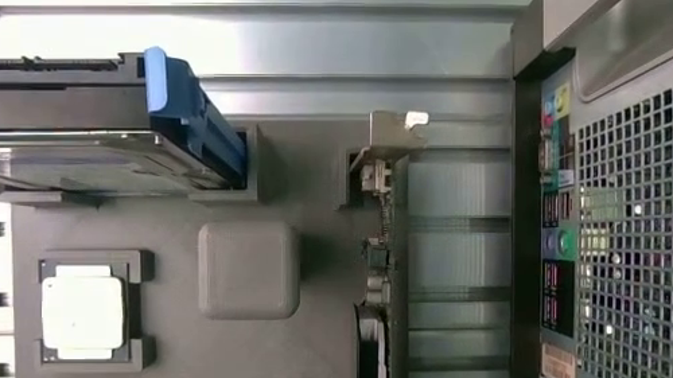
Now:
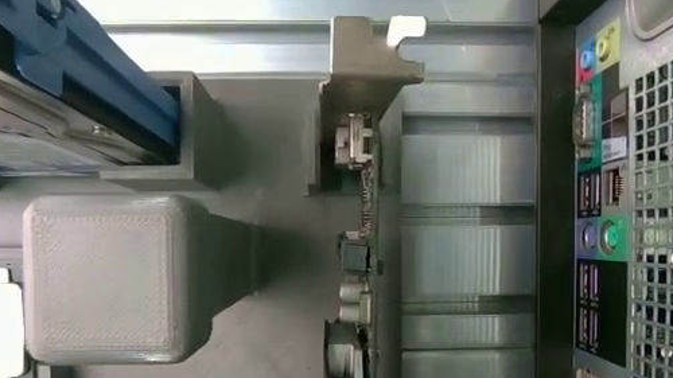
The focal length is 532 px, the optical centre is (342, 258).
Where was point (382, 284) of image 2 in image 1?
[396, 277]
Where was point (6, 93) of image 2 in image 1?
[172, 158]
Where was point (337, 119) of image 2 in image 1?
[365, 160]
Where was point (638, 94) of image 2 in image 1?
[581, 140]
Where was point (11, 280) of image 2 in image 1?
[112, 274]
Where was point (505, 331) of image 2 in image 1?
[488, 314]
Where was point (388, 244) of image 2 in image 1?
[400, 247]
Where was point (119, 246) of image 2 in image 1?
[257, 252]
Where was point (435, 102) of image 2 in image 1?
[433, 137]
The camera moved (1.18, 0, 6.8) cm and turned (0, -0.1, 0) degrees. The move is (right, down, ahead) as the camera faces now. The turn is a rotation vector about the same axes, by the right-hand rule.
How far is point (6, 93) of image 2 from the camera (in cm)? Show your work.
Same point in image 1: (172, 158)
Lens distortion: small
Corrected for the turn = (172, 158) rotated by (0, 0.1, 0) degrees = (173, 158)
Shift in x = 173 - 6 = 167 px
Pixels from centre = 173 - 342 = -169 px
Depth = (focal length * move right - pixels from centre * move ahead) / shift = (532 * 1.18 - (-169) * 6.8) / 167 = (627.76 - (-1149.2)) / 167 = 1776.96 / 167 = 10.6 cm
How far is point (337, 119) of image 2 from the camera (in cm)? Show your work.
Same point in image 1: (365, 160)
Lens distortion: small
Corrected for the turn = (365, 160) rotated by (0, 0.1, 0) degrees = (366, 160)
Shift in y = 160 - 119 = 41 px
Pixels from centre = 160 - 258 = -98 px
Depth = (focal length * move down - pixels from centre * move ahead) / shift = (532 * 0 - (-98) * 6.8) / 41 = (0 - (-666.4)) / 41 = 666.4 / 41 = 16.3 cm
